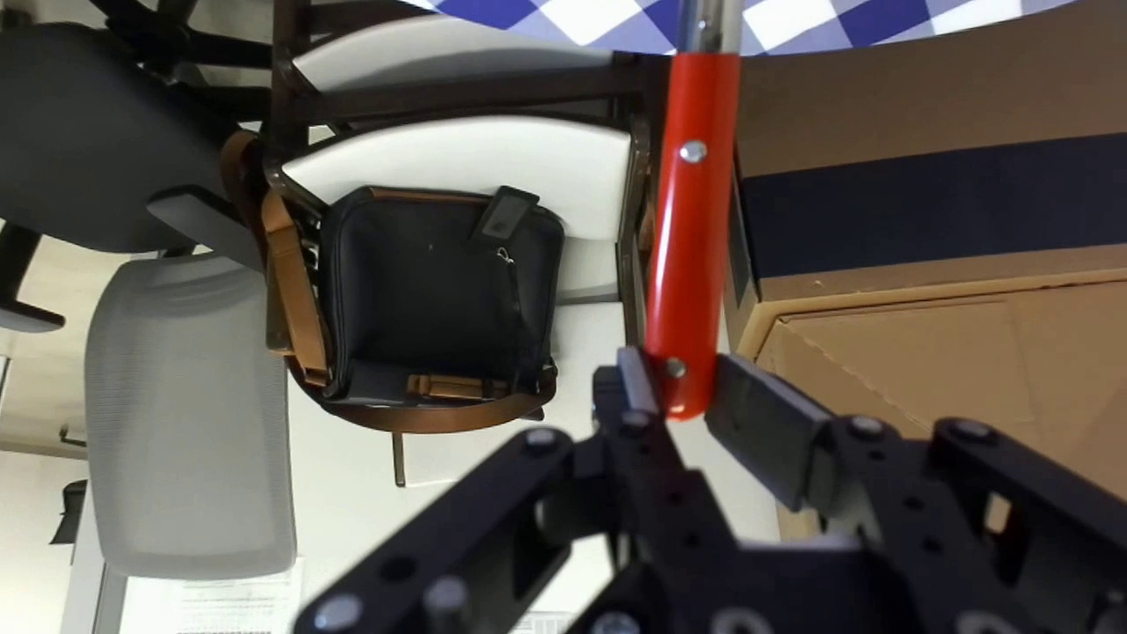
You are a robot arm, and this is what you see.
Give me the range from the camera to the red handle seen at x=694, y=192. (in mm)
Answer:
154 millimeters
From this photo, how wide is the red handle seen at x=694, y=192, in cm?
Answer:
1.7 centimeters
